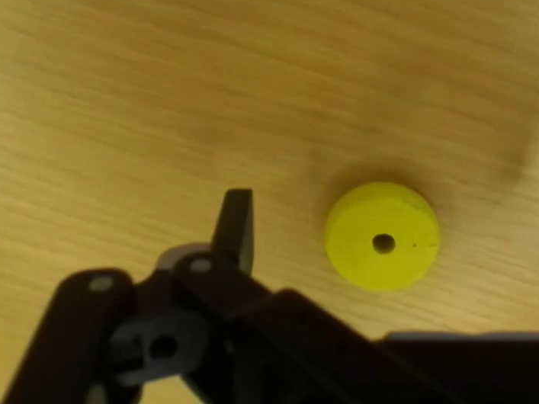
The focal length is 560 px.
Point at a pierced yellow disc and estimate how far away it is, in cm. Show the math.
Position in the image: (383, 227)
Edge pixels: (325, 236), (438, 236)
Size in the image = 438 - 325 = 113 px
Actual size ≈ 3.6 cm
Distance = focal length × actual size / size in the image = 560 × 3.6 / 113 = 17.8 cm
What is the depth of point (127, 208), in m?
0.193
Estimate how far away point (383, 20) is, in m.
0.162
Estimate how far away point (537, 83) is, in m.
0.166
